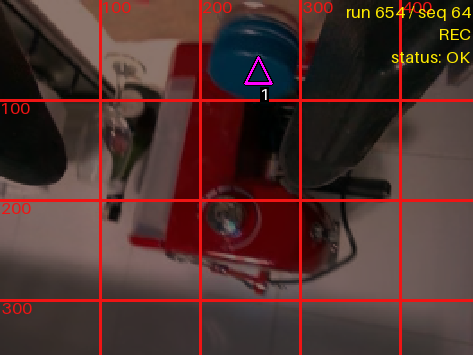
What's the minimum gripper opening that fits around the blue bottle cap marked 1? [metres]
0.029
